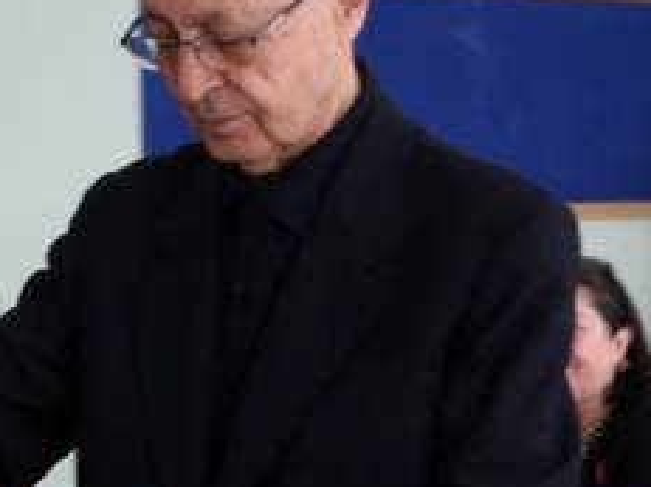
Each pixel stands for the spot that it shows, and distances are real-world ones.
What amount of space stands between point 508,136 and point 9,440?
578cm

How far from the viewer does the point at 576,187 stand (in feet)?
24.5

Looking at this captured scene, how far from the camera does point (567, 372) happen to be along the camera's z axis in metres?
1.46

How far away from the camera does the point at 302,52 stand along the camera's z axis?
1423mm

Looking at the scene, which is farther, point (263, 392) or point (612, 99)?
point (612, 99)

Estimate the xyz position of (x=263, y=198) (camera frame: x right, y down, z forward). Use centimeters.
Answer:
(-5, -3, 151)

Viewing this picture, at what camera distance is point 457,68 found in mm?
7131

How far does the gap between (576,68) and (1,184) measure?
248 cm

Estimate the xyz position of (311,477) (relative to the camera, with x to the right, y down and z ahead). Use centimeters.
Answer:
(-1, 16, 142)

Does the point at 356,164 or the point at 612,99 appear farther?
the point at 612,99

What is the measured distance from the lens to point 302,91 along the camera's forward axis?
4.75ft

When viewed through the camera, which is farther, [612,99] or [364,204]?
[612,99]

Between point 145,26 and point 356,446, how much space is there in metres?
0.32

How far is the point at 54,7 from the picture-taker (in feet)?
19.3

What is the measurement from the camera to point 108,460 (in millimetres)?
1530

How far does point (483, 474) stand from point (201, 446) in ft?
0.70

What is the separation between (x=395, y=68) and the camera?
6.94m

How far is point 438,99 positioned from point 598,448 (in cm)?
322

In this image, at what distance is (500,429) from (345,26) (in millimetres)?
304

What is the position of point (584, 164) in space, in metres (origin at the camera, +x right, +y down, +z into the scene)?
(0.92, -0.28, 7.49)

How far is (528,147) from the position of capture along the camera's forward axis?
24.0ft
